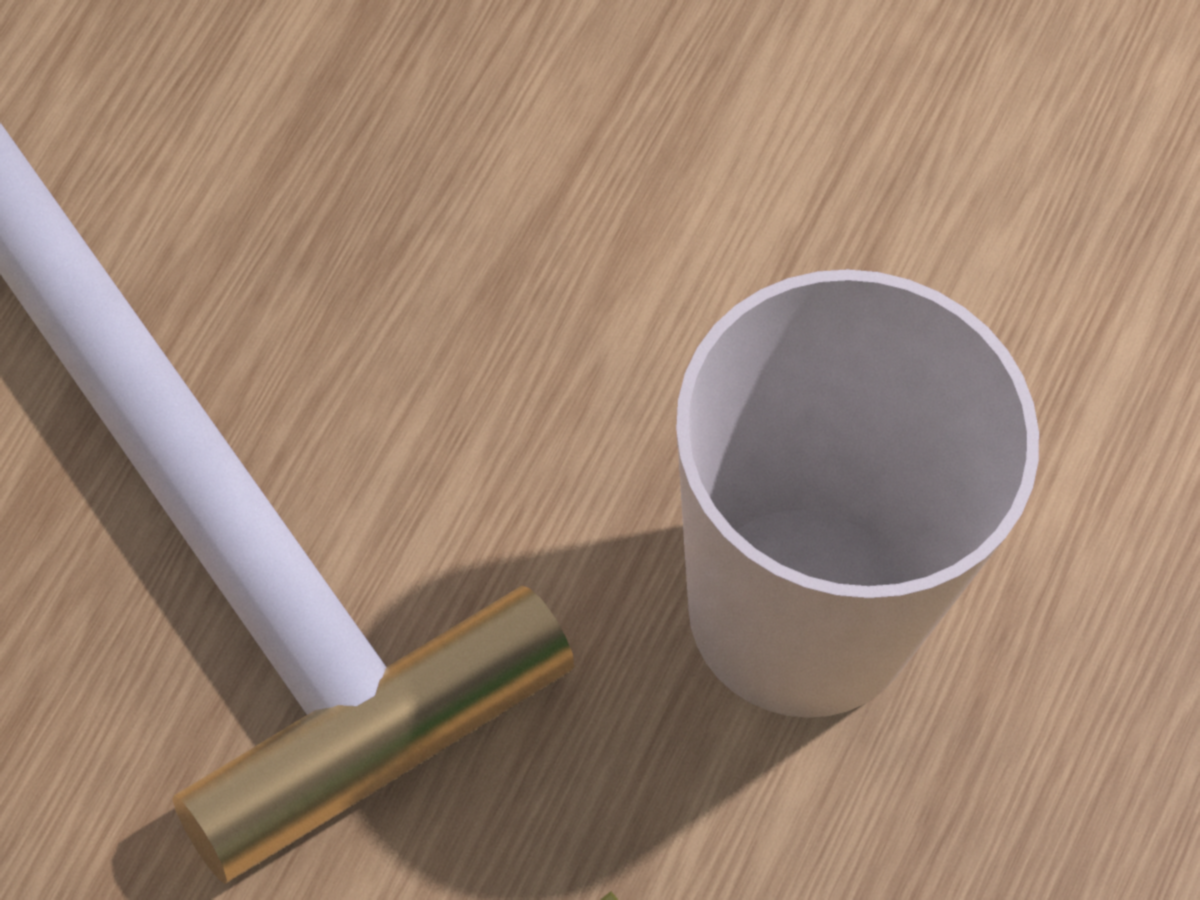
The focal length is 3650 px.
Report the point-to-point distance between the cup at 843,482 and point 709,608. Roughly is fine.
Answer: 70 millimeters.
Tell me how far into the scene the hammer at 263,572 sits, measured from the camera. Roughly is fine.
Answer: 974 millimeters.
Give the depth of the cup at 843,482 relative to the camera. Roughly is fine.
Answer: 1003 millimeters.
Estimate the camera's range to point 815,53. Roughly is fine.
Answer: 1089 millimeters.
